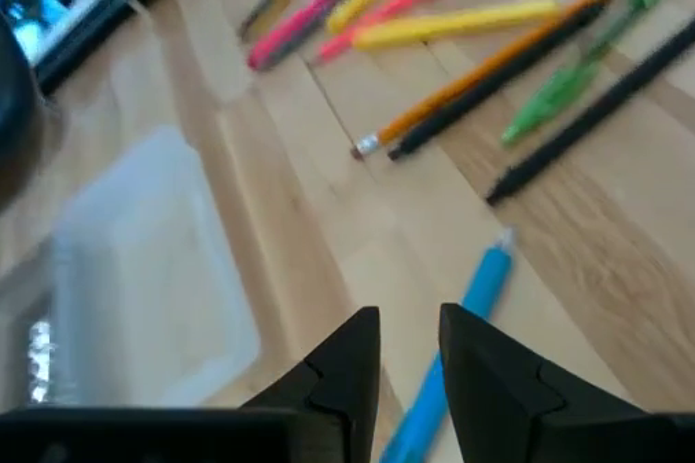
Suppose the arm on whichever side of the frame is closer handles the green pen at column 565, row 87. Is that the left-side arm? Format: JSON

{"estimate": "no"}

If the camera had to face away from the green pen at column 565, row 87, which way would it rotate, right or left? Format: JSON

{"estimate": "left"}

